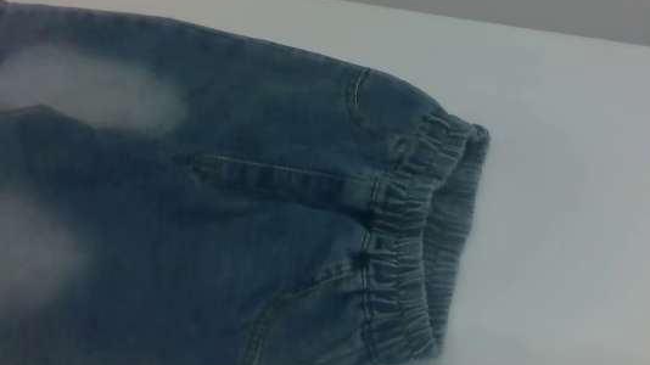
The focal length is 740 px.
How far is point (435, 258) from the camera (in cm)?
51.4
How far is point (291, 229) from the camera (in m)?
0.510
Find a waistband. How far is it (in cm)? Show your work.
Pixel: (402, 258)
Edges: (371, 229), (462, 249)
Apparent size = sqrt((462 - 371)^2 + (249 - 229)^2) = 93 px
Actual size: about 6.5 cm
Depth = focal length * actual size / apparent size = 740 * 6.5 / 93 = 51.7 cm
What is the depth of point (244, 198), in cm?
53.5
